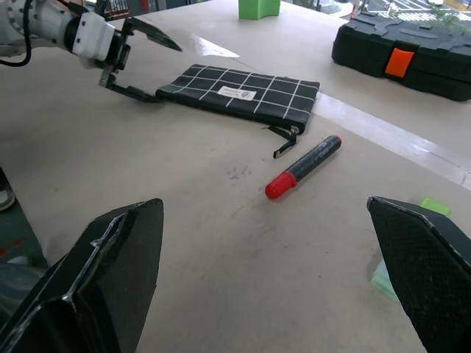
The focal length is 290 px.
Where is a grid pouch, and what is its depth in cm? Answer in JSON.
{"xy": [278, 102], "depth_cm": 37.2}
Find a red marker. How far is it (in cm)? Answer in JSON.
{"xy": [287, 180], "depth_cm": 27.3}
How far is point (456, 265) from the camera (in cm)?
6.2
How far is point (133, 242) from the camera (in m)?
0.07
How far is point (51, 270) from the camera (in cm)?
6.2
